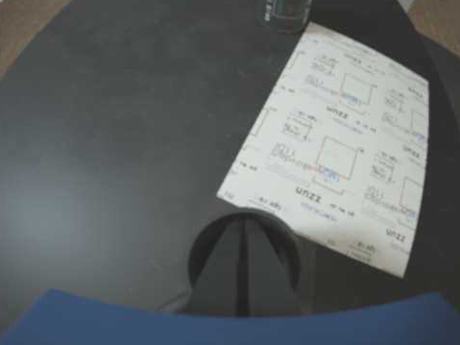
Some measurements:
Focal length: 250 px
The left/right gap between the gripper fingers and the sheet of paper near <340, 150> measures 10 cm right.
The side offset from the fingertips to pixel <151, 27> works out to 14 cm left.
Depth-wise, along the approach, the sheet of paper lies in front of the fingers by 12 cm.
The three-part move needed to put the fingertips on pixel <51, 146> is 23 cm left, 4 cm up and 10 cm forward.
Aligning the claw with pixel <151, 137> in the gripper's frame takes 10 cm left and 4 cm up.
